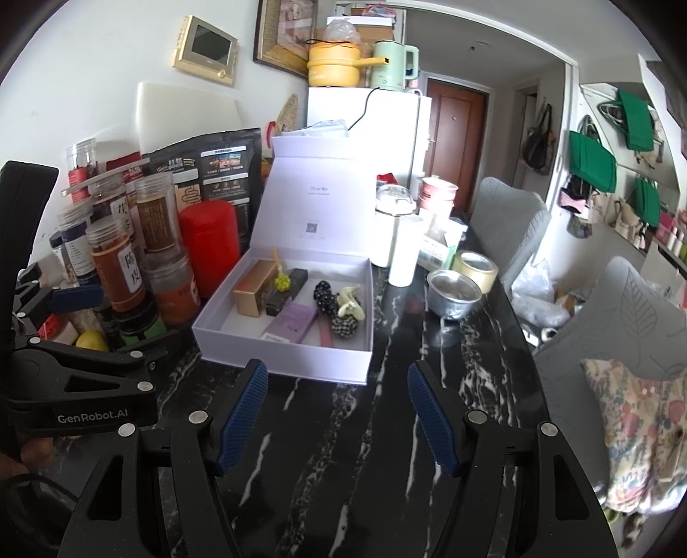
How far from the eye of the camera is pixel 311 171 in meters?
0.503

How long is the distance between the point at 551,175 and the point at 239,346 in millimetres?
2178

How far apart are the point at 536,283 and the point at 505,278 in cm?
148.2

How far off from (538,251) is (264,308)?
6.670ft

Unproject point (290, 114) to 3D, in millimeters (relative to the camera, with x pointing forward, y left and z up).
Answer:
(655, 143, 538)

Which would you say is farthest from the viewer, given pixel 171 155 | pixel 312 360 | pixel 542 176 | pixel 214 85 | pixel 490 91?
pixel 490 91

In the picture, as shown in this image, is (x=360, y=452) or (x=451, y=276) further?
(x=451, y=276)

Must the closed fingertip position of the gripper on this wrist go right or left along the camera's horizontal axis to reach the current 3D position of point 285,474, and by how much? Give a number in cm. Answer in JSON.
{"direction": "left", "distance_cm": 5.3}

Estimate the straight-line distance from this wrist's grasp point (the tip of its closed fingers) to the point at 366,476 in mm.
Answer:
173

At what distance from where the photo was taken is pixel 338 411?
0.919 feet

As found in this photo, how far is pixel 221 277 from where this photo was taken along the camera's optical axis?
0.404m

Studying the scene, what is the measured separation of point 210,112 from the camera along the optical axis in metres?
0.495

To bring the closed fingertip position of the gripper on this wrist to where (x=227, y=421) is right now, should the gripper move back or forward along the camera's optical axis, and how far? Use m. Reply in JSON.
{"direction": "back", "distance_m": 0.055}

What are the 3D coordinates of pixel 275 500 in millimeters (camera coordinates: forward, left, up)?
(189, 59, -197)

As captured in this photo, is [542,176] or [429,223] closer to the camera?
[429,223]

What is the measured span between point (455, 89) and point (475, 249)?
353.1cm

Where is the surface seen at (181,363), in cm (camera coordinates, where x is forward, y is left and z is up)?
(30.9, 21.5, -9.7)

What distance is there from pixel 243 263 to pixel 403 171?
83.7 centimetres

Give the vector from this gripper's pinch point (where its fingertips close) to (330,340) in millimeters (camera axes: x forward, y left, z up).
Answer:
(222, 10, -27)

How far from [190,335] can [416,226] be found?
1.330 ft

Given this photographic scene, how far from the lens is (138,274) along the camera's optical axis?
276 millimetres

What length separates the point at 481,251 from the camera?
0.692 meters

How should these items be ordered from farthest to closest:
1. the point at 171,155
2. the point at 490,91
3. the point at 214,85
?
the point at 490,91 → the point at 214,85 → the point at 171,155

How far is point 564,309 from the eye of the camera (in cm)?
131.6

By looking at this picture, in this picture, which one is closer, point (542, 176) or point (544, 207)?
point (544, 207)

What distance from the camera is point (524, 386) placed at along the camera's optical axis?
0.998 feet

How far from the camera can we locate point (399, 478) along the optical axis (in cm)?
21.5
